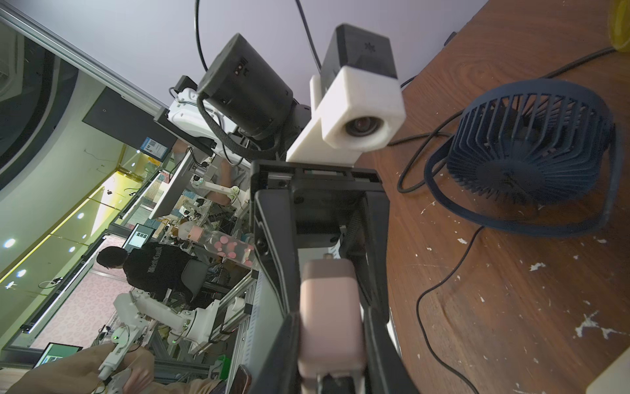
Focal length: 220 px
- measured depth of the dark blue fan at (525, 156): 204 millimetres
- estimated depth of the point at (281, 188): 149 millimetres
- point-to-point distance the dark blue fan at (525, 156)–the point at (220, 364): 1169 millimetres
